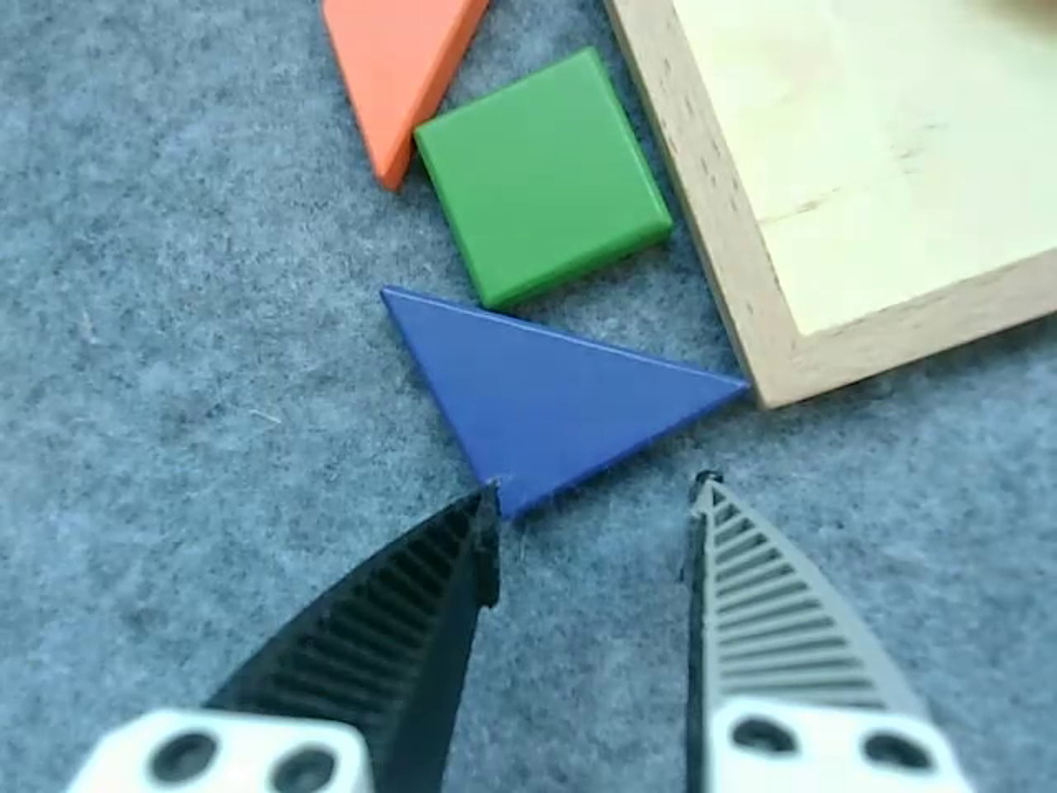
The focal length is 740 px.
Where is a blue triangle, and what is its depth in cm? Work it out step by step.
Location: (545, 405)
Opposite edges: (516, 514), (565, 335)
Apparent size = √((565 − 516)² + (514 − 335)²) = 186 px
Actual size ≈ 3.1 cm
Distance = focal length × actual size / apparent size = 740 × 3.1 / 186 = 12.3 cm
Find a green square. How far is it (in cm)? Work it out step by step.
Location: (549, 194)
Opposite edges: (449, 221), (635, 139)
Apparent size = √((635 − 449)² + (221 − 139)²) = 203 px
Actual size ≈ 3.4 cm
Distance = focal length × actual size / apparent size = 740 × 3.4 / 203 = 12.4 cm
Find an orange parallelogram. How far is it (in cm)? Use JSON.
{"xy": [398, 48], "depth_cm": 13.0}
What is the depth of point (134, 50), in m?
0.14
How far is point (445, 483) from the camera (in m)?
0.13
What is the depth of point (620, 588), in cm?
12.9
